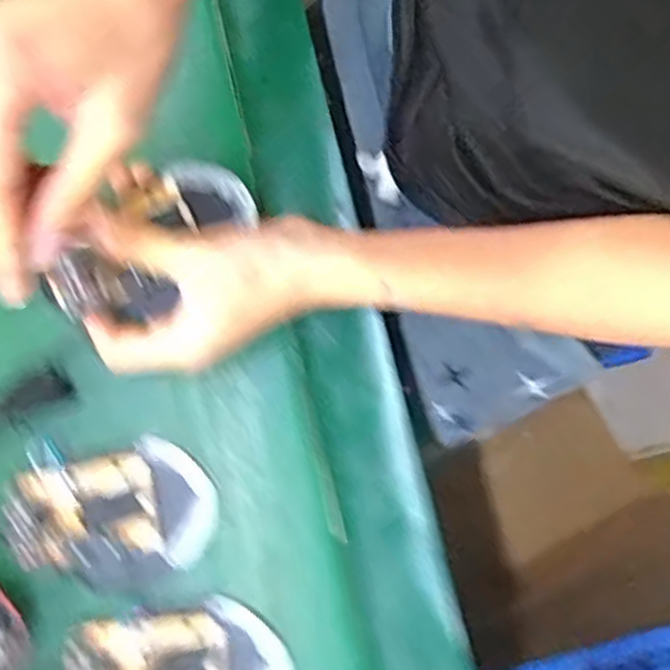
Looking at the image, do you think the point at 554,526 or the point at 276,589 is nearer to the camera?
the point at 276,589

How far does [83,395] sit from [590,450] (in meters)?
0.92

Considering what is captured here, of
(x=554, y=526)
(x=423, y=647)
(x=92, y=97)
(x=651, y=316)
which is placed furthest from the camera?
(x=554, y=526)

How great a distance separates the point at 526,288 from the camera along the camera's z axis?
1.227 ft

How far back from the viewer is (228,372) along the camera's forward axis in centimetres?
39.8

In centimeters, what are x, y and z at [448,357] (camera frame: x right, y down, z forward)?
(7.8, 1.3, 52.2)

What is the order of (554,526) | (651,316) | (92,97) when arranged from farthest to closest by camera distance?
(554,526), (651,316), (92,97)

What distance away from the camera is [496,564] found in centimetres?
105.0

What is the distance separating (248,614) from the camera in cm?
40.6

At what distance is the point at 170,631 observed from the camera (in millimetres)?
399

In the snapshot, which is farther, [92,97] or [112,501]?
[112,501]

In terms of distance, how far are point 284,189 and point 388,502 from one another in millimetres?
183

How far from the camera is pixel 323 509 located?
1.320ft

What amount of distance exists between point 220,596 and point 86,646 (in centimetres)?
7.2

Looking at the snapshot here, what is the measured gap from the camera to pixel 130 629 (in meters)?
0.40

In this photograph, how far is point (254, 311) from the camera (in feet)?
1.16

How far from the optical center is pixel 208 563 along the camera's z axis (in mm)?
406

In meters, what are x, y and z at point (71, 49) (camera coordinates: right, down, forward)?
(-0.093, -0.101, 0.243)

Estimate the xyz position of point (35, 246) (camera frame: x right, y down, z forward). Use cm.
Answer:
(-11.3, -3.4, 26.7)

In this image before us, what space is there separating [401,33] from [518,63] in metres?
0.12

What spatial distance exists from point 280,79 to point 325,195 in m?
0.08

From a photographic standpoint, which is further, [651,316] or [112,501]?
[112,501]

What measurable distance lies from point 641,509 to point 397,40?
0.90m
